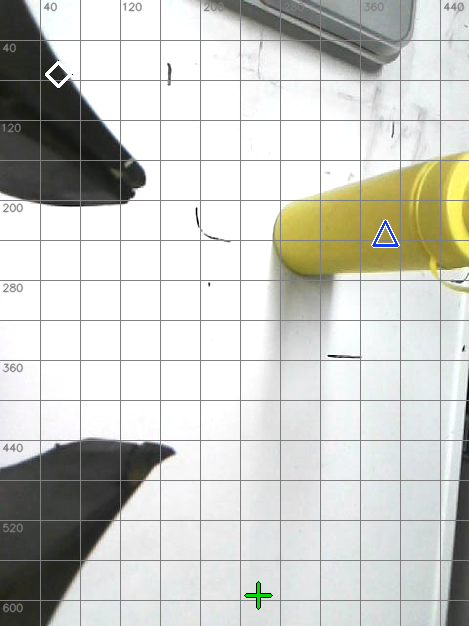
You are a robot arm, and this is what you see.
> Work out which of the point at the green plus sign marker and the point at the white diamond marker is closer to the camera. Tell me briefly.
The point at the white diamond marker is in front.
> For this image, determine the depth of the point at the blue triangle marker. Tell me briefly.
27.8 cm or so.
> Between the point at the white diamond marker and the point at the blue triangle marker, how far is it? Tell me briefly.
It's about 22.9 cm.
